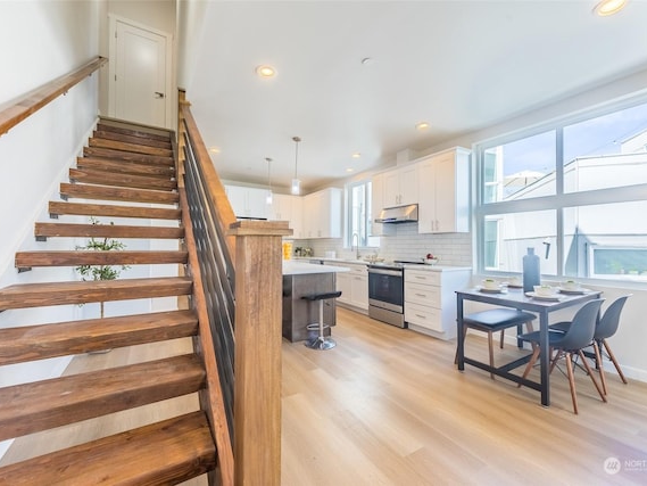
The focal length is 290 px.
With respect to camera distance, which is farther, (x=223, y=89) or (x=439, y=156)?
(x=439, y=156)

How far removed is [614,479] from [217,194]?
2.50m

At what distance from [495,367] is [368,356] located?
47.0 inches

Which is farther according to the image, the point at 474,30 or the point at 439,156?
the point at 439,156

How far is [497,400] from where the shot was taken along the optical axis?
2235mm

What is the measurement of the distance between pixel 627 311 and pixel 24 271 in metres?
4.80

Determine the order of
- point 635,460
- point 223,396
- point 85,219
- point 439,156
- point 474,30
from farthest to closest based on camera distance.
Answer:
1. point 439,156
2. point 85,219
3. point 474,30
4. point 635,460
5. point 223,396

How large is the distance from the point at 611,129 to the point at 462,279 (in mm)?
2194

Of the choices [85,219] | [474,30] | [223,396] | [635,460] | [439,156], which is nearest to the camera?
[223,396]

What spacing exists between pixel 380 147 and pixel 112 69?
4.21 m

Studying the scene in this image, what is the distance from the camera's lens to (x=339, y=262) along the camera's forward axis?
18.1 feet

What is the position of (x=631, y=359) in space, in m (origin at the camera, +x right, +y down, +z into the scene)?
(2.81, 1.06, 2.62)

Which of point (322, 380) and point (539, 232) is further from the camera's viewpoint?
point (539, 232)

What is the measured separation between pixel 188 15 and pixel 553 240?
4.65 meters

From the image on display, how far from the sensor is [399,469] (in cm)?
156

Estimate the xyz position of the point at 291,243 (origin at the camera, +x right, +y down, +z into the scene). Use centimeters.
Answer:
(-83, 0, 754)

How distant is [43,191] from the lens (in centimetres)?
210

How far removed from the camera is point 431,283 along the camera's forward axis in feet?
12.3

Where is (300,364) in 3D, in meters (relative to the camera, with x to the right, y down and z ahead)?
(-0.23, 1.21, 2.86)

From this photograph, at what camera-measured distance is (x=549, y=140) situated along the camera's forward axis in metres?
3.40

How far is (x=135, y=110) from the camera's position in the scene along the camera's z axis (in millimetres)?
4499

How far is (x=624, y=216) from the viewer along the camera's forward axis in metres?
2.79

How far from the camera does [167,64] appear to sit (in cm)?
468
